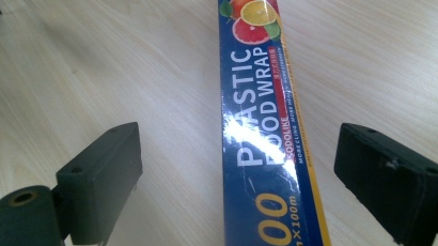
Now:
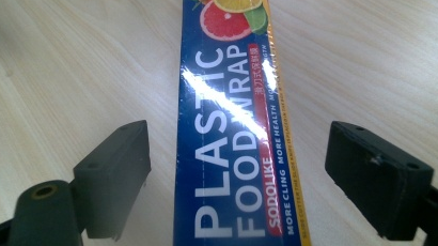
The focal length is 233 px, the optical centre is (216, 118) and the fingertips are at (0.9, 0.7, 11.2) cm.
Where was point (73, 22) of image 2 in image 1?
[122, 33]
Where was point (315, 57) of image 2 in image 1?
[316, 62]
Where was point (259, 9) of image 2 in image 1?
[274, 23]
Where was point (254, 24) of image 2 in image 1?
[271, 33]
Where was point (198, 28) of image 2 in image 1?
[231, 36]
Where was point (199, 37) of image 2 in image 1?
[232, 42]
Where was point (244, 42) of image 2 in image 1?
[264, 45]
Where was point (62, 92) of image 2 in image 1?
[117, 86]
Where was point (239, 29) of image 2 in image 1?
[261, 37]
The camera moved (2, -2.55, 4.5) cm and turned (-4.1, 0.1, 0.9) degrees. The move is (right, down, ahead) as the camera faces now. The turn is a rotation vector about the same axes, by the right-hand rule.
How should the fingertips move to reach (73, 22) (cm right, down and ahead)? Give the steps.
Match in image 1: (122, 33)
Lens distortion: small
With the camera's turn undone = (122, 33) rotated by (4.1, -0.1, -0.9) degrees = (117, 15)
Parallax in x = 117 − 73 = 44 px
Pixels from centre = 117 − 216 = -99 px
Depth = (focal length × move right − pixels from centre × move ahead) ÷ parallax = (233 × 2 − (-99) × 4.5) ÷ 44 = (466 − (-445.5)) ÷ 44 = 911.5 ÷ 44 = 20.7 cm
Right of the camera ≈ -12.9 cm
Down from the camera ≈ -8.6 cm
Offset = (right, down, depth) − fingertips = (-12.9, -8.6, 20.7) − (0.9, 0.7, 11.2) = (-13.8, -9.3, 9.5) cm
If I closed now, would that point be between the fingertips? no
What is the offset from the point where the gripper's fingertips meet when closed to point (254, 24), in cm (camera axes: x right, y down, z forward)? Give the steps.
Match in image 1: (271, 33)
Lens distortion: small
With the camera's turn undone = (271, 33) rotated by (4.1, -0.1, -0.9) degrees = (271, 13)
Parallax in x = 271 − 254 = 17 px
Pixels from centre = 271 − 216 = 55 px
Depth = (focal length × move right − pixels from centre × move ahead) ÷ parallax = (233 × 2 − 55 × 4.5) ÷ 17 = (466 − 247.5) ÷ 17 = 218.5 ÷ 17 = 12.9 cm
Right of the camera = (x − centre x) × depth ÷ focal length = (254 − 216) × 12.9 ÷ 233 = 2.1 cm
Down from the camera = (y − centre y) × depth ÷ focal length = (24 − 118) × 12.9 ÷ 233 = -5.2 cm
Offset = (right, down, depth) − fingertips = (2.1, -5.2, 12.9) − (0.9, 0.7, 11.2) = (1.2, -5.9, 1.7) cm
If I closed now, would that point be between the fingertips? no
